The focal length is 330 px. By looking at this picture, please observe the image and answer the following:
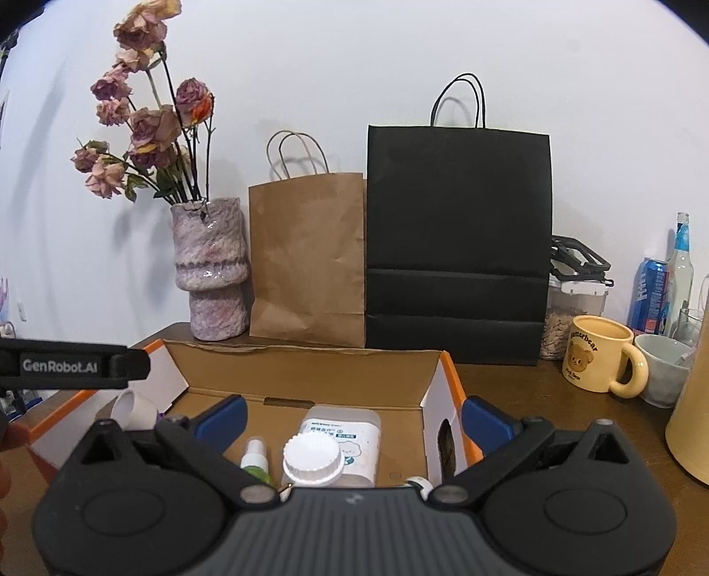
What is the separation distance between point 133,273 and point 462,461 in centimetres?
83.3

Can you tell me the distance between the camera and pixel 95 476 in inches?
1.87

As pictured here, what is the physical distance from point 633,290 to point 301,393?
2.079 feet

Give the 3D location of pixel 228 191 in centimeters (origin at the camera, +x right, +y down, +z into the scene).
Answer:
(-25.0, -25.2, 57.4)

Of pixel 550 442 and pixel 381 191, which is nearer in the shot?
pixel 550 442

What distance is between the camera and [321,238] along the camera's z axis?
0.501 meters

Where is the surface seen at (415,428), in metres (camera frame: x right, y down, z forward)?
(0.060, 0.109, 0.318)

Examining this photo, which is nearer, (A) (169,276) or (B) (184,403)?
(B) (184,403)

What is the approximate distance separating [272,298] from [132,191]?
0.327m

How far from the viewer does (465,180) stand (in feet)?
1.292

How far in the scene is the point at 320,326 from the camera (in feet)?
1.725

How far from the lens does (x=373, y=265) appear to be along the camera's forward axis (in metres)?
0.452

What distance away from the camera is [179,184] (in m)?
0.469

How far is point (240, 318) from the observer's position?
0.575 m

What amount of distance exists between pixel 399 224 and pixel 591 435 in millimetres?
394

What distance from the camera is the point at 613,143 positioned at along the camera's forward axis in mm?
399

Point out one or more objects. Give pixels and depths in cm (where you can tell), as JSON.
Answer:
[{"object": "pale cup", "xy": [665, 367]}, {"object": "mug", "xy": [595, 359], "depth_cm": 34.0}, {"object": "white ribbed cap", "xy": [312, 461], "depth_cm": 21.1}, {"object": "glass bottle", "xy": [683, 265]}, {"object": "clear flat container", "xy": [343, 436]}, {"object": "can", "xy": [649, 292]}]

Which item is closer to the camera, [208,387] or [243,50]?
[208,387]
